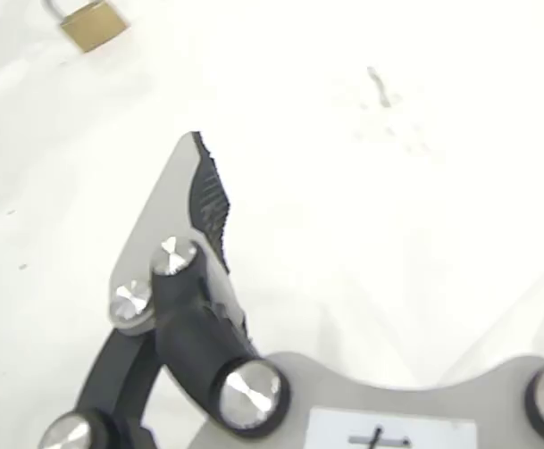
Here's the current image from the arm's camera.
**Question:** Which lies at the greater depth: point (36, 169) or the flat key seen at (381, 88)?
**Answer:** Point (36, 169)

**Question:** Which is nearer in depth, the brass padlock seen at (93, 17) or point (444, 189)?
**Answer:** Point (444, 189)

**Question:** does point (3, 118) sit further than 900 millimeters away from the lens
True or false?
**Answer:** False

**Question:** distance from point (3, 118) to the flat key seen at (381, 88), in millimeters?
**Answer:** Approximately 338 millimeters

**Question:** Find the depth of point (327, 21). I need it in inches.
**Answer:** Approximately 13.0 inches

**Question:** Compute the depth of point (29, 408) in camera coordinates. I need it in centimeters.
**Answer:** Approximately 30.3 centimeters

